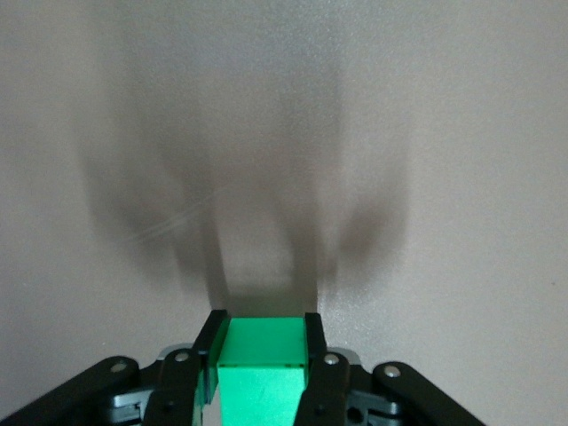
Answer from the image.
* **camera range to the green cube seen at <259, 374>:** 121 mm
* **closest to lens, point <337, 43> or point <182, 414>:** point <182, 414>
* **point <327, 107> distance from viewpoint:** 136 mm
